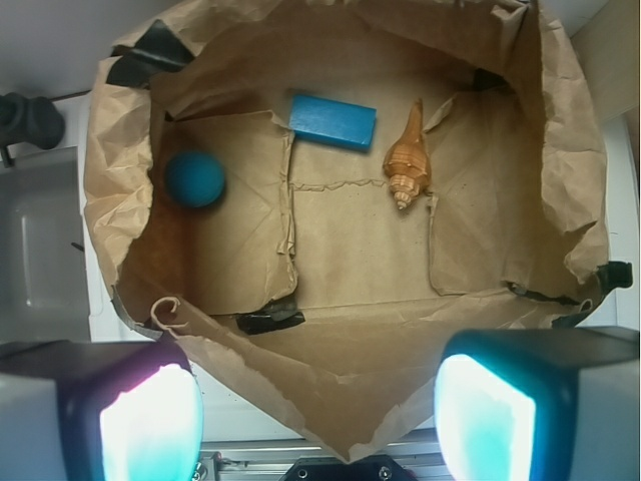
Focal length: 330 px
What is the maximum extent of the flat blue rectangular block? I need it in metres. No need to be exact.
0.06
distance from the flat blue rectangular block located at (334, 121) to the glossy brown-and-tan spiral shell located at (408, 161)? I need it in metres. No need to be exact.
0.06
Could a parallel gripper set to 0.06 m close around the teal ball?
Yes.
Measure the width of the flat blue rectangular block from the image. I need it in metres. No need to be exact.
0.03
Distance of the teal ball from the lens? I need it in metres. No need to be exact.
0.23
